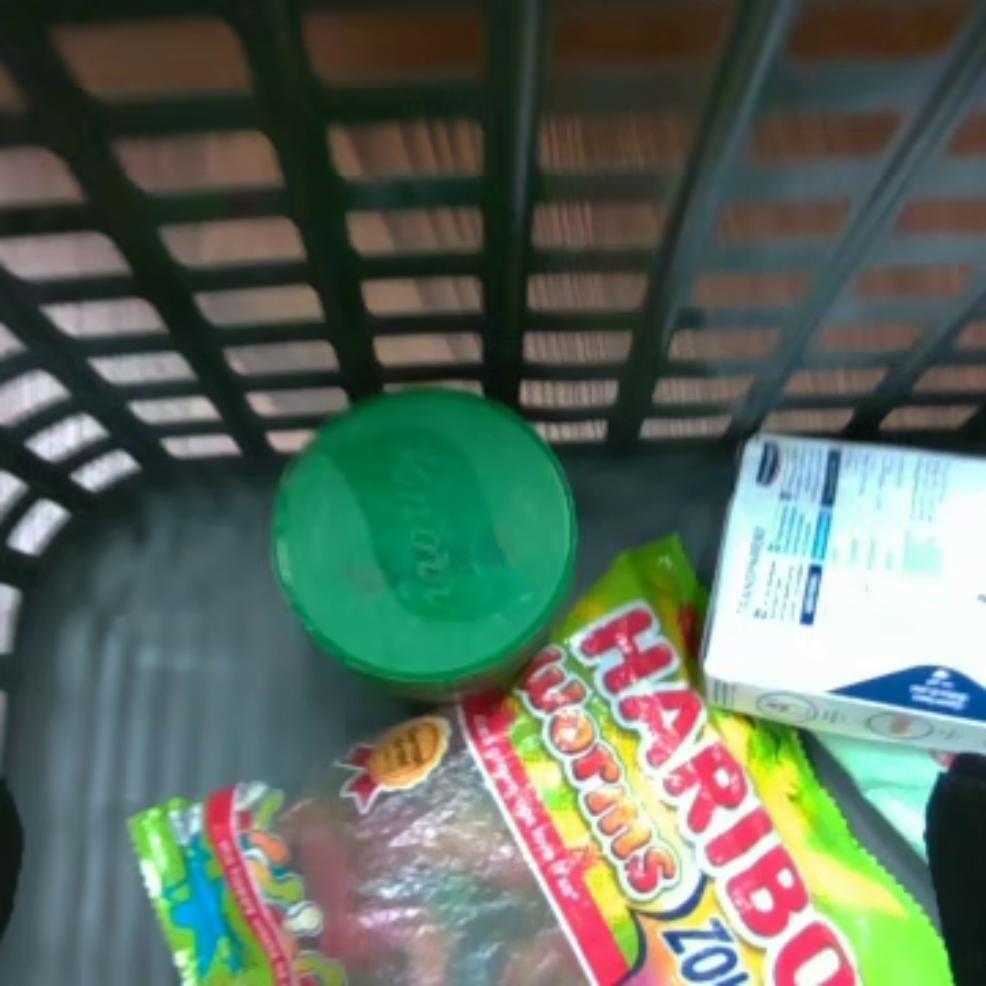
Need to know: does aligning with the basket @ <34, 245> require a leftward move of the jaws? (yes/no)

Yes.

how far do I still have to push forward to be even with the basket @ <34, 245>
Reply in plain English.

Depth-wise, along the approach, the basket @ <34, 245> lies in front of the fingers by 10.5 cm.

